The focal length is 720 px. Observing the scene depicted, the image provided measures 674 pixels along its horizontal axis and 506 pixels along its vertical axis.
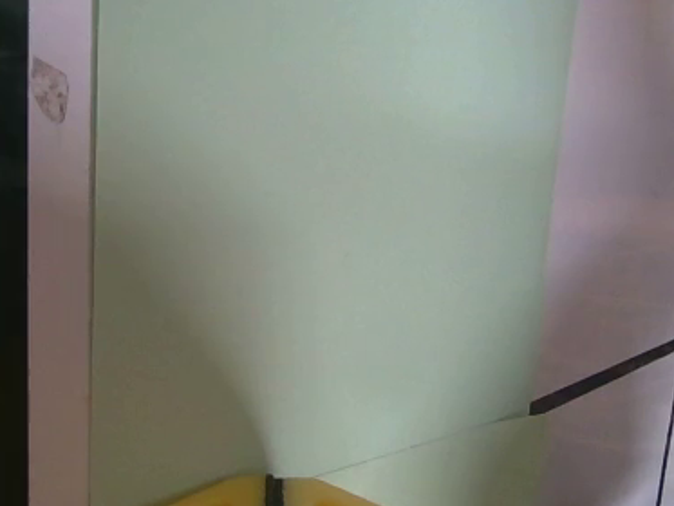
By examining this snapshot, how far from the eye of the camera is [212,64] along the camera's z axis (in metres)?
0.078

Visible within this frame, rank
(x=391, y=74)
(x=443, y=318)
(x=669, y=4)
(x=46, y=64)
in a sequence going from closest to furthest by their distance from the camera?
(x=46, y=64)
(x=391, y=74)
(x=443, y=318)
(x=669, y=4)

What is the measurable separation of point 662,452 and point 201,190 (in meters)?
0.191

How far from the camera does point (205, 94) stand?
7.8 centimetres

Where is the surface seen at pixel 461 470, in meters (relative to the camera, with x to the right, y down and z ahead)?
(0.023, 0.040, 0.134)

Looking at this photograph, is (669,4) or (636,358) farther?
(636,358)

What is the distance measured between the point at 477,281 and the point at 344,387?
3.5 centimetres

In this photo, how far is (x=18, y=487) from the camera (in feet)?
0.225

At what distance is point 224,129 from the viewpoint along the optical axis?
8.1 cm

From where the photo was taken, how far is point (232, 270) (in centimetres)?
8.5

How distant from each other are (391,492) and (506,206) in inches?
2.08

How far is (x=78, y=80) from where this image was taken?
0.218 ft

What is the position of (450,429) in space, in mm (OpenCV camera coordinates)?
(20, 31, 129)

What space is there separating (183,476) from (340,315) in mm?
31

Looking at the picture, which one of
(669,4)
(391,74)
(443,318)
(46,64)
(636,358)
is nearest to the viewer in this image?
(46,64)

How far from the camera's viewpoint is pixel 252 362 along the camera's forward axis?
0.295ft

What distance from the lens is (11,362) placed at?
66mm

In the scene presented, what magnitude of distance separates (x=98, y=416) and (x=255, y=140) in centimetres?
3.6

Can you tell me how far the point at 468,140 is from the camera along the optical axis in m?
0.117

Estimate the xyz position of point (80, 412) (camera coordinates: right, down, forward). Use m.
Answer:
(-0.027, 0.017, 0.072)

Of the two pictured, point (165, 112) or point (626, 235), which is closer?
point (165, 112)

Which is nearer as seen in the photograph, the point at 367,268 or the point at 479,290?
the point at 367,268

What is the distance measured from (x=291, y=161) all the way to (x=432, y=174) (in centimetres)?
3.0
